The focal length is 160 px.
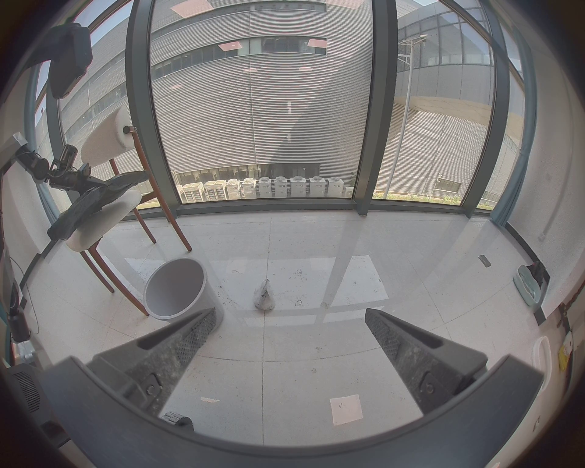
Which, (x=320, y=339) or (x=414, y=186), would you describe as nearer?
(x=320, y=339)

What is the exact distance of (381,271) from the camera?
2.404 feet

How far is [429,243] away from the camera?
872 mm

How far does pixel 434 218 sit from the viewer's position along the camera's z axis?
1101 mm

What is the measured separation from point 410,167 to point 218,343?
5.351 ft

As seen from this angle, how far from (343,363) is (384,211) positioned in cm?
110.9

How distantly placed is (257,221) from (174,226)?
1.711ft

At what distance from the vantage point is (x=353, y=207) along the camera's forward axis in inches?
45.27

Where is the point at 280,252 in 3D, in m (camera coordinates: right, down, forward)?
(-0.063, 0.093, 0.844)

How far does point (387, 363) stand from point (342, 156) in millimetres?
1153

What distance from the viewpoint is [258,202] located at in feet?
3.741

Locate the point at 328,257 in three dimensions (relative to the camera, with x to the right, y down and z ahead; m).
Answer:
(0.188, 0.117, 0.815)

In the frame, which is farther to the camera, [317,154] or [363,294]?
[317,154]

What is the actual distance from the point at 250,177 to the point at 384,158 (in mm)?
973

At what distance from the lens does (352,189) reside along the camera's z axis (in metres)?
1.152

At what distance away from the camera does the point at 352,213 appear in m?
1.133

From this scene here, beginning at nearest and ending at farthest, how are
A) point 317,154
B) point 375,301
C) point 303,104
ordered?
1. point 375,301
2. point 303,104
3. point 317,154

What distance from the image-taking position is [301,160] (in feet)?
3.299

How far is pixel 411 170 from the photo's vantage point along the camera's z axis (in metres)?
1.041

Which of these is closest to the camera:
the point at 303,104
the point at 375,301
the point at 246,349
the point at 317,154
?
the point at 246,349

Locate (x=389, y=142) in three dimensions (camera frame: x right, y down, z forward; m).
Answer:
(0.678, -0.649, 0.900)

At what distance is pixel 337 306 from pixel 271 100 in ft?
3.733

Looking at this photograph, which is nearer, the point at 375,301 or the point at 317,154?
the point at 375,301
